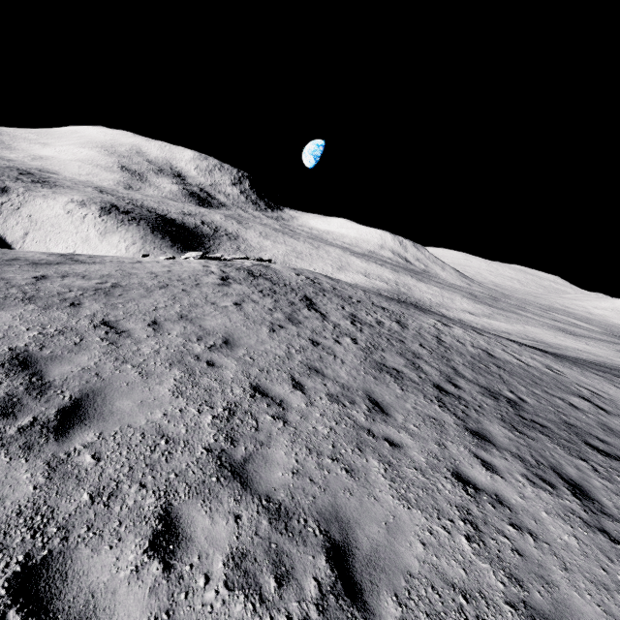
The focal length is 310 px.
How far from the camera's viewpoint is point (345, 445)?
5492 millimetres

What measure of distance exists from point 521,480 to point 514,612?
3084mm

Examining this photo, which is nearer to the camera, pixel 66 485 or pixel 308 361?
pixel 66 485

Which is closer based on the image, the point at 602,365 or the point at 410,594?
the point at 410,594

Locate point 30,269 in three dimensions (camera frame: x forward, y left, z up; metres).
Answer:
(9.57, 8.63, 1.24)

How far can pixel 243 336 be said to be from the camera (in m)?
9.00

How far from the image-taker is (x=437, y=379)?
1012cm

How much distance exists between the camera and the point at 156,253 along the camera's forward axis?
70.8 m

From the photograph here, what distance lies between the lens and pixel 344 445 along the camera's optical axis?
5.48 metres

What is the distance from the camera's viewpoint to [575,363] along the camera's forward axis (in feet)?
71.2

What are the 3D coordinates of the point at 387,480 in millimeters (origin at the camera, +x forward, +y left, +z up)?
(4941, -1243, -2710)

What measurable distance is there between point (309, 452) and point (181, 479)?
1.97 meters

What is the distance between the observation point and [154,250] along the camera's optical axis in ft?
235

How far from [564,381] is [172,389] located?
17449 mm

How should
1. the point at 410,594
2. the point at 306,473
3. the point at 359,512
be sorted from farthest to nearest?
the point at 306,473
the point at 359,512
the point at 410,594

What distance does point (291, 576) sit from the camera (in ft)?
10.4

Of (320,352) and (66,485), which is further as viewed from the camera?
(320,352)

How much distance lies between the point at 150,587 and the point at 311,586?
4.99 ft

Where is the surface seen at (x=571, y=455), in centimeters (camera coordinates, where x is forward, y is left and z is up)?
(754, -635, -354)

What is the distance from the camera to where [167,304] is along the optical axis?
9.80 meters

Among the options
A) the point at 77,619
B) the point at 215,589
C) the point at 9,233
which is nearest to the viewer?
the point at 77,619

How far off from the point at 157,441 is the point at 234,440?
1.10 metres

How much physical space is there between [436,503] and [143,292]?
999 cm
